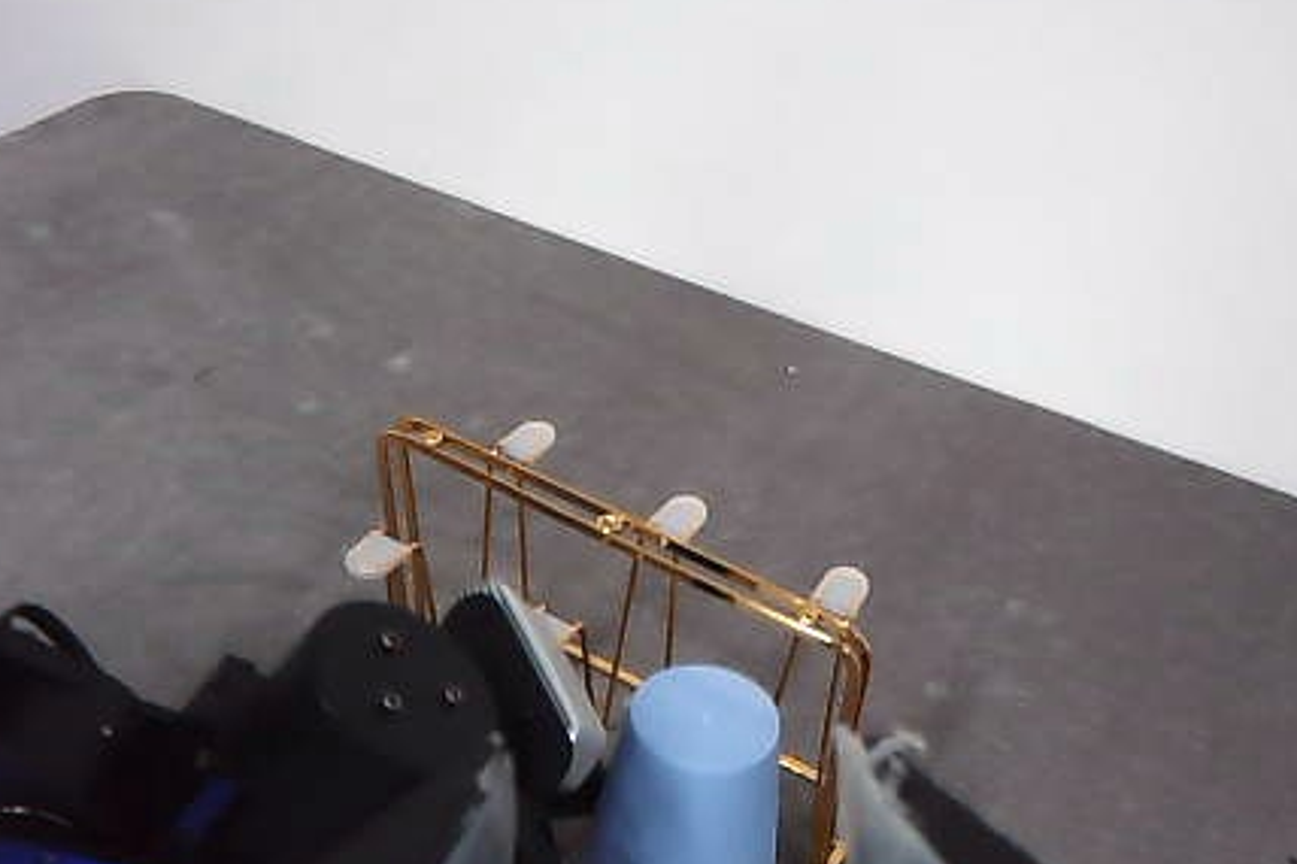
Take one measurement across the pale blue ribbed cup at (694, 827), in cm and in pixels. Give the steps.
Actual size ≈ 6.9 cm
Edges: (600, 797), (773, 852)
Apparent size = √((773 - 600)² + (852 - 797)²) = 182 px
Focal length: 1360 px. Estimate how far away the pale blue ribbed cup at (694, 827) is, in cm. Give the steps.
Distance = focal length · actual size / apparent size = 1360 · 6.9 / 182 = 51.6 cm
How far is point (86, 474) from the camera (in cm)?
77.5
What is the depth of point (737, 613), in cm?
73.9
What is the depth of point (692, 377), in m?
0.90
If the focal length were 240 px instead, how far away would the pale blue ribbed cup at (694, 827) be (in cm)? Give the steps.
Distance = focal length · actual size / apparent size = 240 · 6.9 / 182 = 9.1 cm
